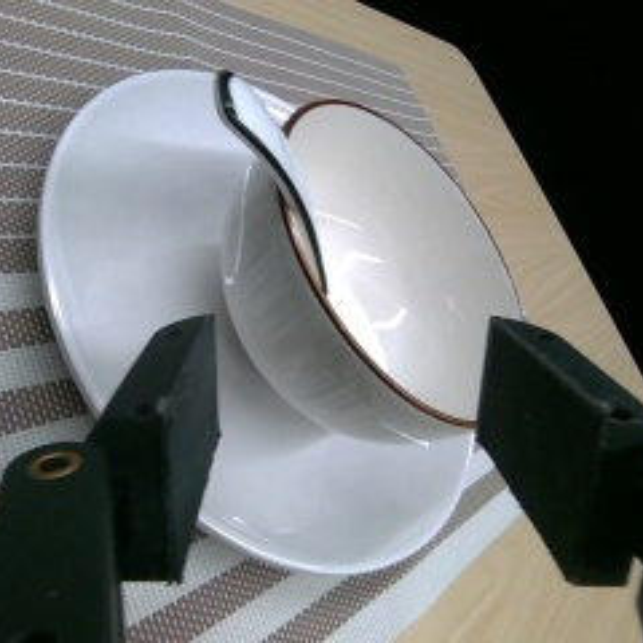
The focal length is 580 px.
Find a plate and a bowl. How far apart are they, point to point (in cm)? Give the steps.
Plate: at (330, 502), depth ≈ 19.8 cm
Bowl: at (368, 282), depth ≈ 22.5 cm
Offset across the image ≈ 7.8 cm
Depth offset = 22.5 − 19.8 = 2.7 cm
Distance = √(offset across the image² + depth offset²) = √(7.8² + 2.7²) = 8.3 cm
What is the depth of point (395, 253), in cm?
22.9
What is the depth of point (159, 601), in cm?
15.6
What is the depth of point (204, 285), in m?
0.208
